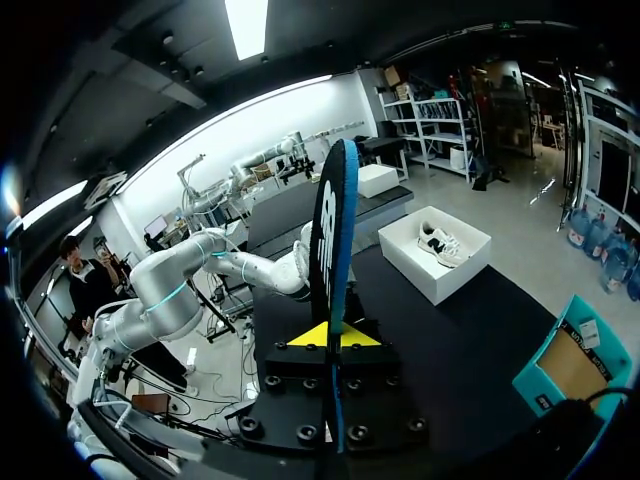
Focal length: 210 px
* **nearer item, point (455, 216) vs point (488, 352):** point (488, 352)
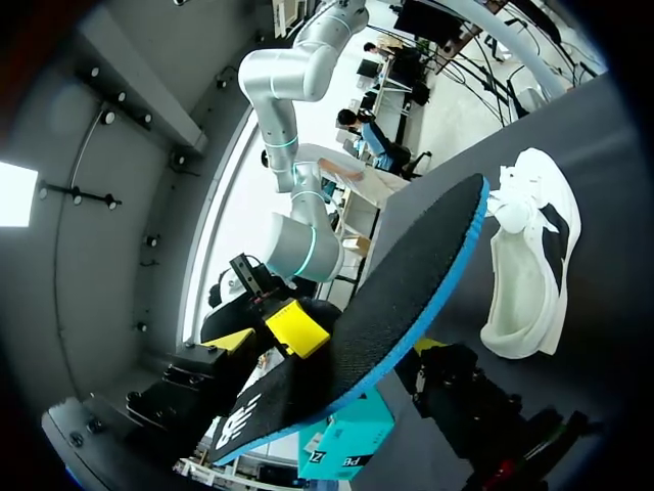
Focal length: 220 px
* **nearer item, point (409, 138) vs point (174, 205):** point (174, 205)
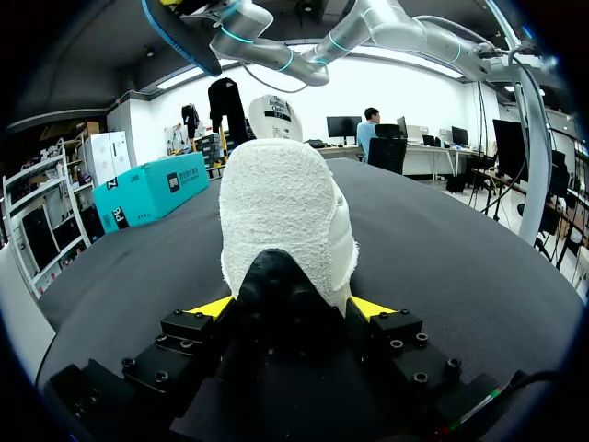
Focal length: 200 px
* **nearer item, point (225, 87) vs point (187, 305):** point (187, 305)
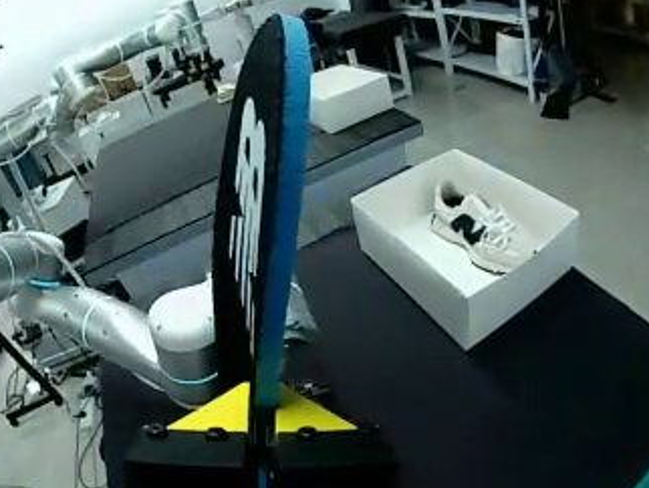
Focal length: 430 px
* **nearer item, point (480, 5) vs point (236, 51):** point (480, 5)
